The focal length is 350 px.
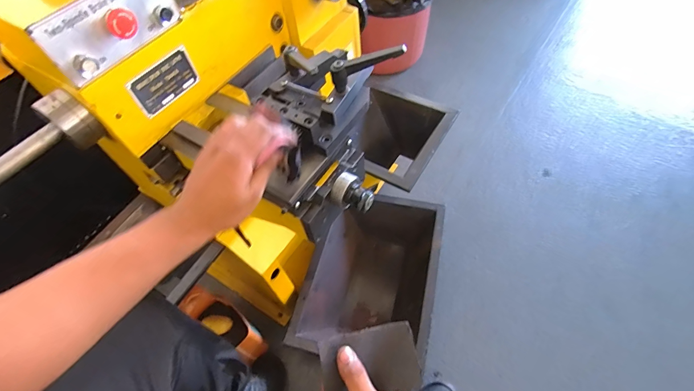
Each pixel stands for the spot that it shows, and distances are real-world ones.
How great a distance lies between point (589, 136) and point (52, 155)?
1.804 meters

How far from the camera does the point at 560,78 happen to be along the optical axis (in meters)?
1.506

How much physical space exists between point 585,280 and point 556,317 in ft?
0.530

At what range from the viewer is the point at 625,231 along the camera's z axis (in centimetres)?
113.0

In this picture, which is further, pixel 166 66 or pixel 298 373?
pixel 298 373

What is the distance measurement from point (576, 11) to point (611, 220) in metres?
1.184

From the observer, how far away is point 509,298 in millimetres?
1014

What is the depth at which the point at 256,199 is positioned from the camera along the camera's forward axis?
376 mm

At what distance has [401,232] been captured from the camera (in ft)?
3.562

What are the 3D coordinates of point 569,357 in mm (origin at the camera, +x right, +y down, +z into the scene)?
(569, 413, 903)

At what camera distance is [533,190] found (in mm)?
1214

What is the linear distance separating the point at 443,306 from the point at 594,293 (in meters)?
0.425

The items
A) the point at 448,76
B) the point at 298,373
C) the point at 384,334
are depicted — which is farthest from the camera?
the point at 448,76

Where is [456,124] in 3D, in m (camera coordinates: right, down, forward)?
(0.416, -0.271, 1.347)

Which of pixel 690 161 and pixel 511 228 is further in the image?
pixel 690 161

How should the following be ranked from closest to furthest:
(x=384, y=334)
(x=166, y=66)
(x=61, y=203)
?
(x=384, y=334) → (x=166, y=66) → (x=61, y=203)

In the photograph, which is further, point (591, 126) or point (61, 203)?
point (591, 126)

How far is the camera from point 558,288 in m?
1.004

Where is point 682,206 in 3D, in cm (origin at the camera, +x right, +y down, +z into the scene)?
(110.8, 3.5, 116.4)

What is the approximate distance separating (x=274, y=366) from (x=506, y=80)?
4.657 feet

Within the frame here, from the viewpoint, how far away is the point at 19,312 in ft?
0.944

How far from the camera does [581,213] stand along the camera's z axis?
1149 mm

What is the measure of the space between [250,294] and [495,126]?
3.568ft
